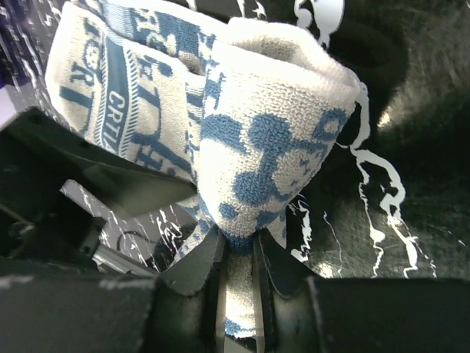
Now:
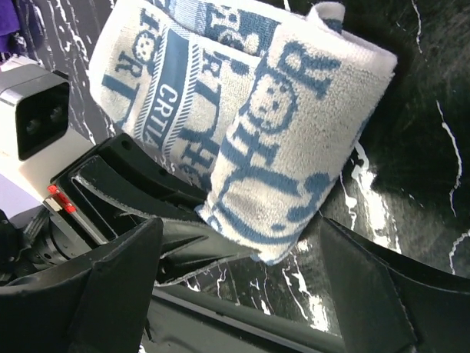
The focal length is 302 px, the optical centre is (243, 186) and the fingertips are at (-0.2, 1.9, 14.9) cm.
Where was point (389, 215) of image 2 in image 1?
[428, 259]
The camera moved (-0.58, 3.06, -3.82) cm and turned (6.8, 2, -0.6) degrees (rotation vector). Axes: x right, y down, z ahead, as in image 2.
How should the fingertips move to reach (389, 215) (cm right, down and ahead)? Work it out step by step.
Match in image 1: (428, 259)
Lens distortion: small
Corrected for the turn = (428, 259) rotated by (-6.8, -2, 0.6) degrees = (419, 298)
Disparity in y = 298 - 215 = 83 px
Pixels from centre = 298 - 186 = 112 px
Depth = (focal length × move down - pixels from centre × move ahead) / disparity = (302 × 3.06 - 112 × (-3.82)) / 83 = (924.12 - (-427.84)) / 83 = 1351.96 / 83 = 16.3 cm
Right of the camera = (x - centre x) × depth / focal length = (389 - 243) × 16.3 / 302 = 7.9 cm
Down from the camera = (y - centre y) × depth / focal length = (215 - 186) × 16.3 / 302 = 1.6 cm
From the fingertips = (right, down, depth) - fingertips = (7.9, 1.6, 16.3) - (-0.2, 1.9, 14.9) = (8.1, -0.3, 1.4) cm
Between the fingers? no
